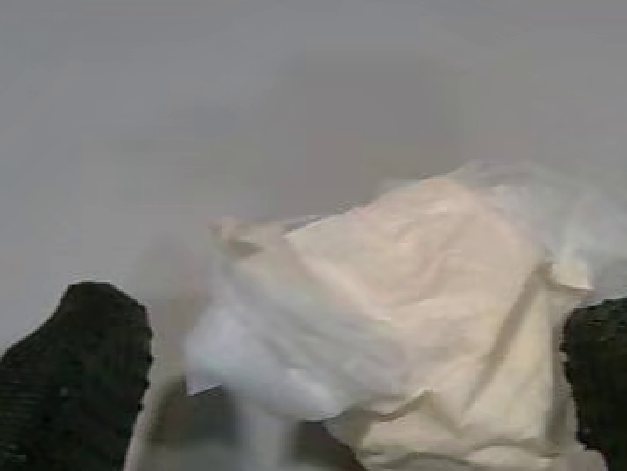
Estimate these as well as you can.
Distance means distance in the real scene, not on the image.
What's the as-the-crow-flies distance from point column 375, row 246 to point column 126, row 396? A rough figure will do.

Around 4 cm

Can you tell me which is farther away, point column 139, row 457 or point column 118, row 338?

Point column 139, row 457

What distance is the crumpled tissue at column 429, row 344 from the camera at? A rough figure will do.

Around 9 cm

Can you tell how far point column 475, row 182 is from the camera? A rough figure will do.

Around 11 cm

